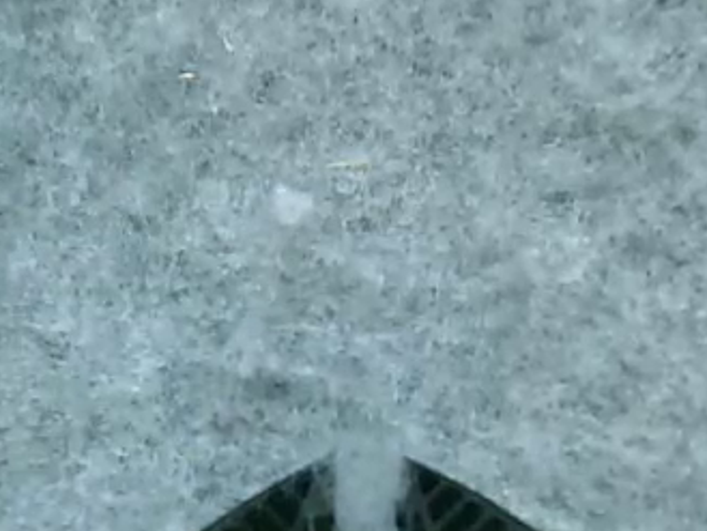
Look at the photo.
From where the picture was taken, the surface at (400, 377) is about one hundred thirty-four millimetres away.
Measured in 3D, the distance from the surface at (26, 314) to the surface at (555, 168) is eighty-two millimetres.
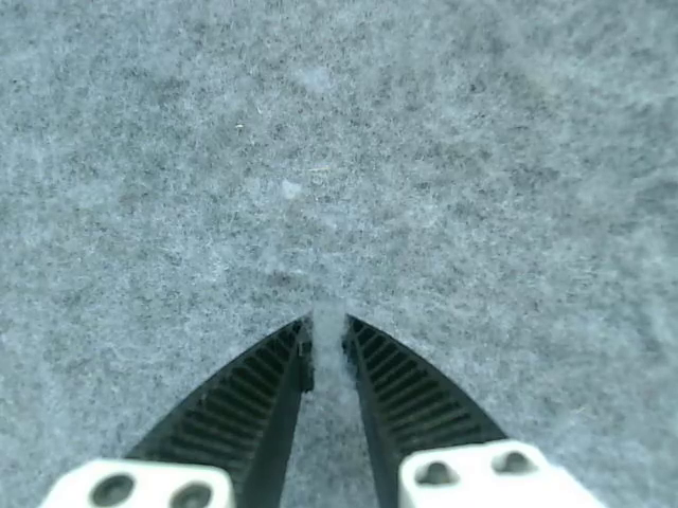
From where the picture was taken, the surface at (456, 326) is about one hundred twenty-eight millimetres away.
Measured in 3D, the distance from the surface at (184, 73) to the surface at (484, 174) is ninety-five millimetres.
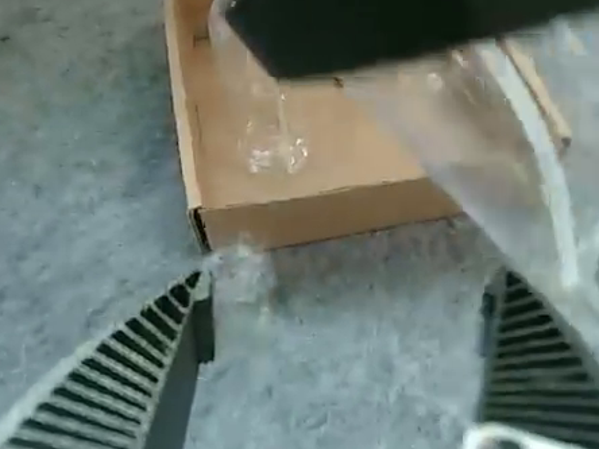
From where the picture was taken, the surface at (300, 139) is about three hundred three millimetres away.
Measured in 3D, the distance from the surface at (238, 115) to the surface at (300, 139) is thirty-six millimetres.
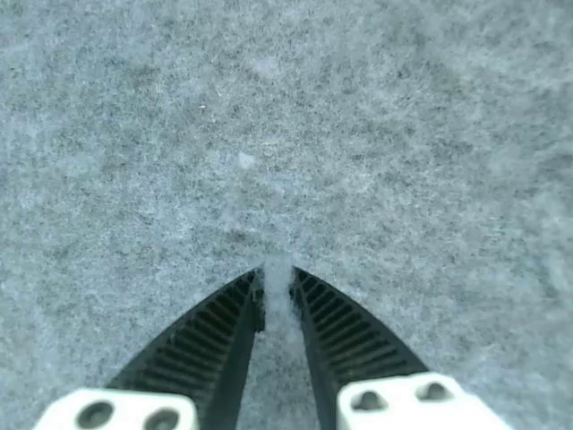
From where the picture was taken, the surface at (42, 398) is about one hundred fifty-five millimetres away.
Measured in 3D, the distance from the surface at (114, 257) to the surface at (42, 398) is sixty-two millimetres.
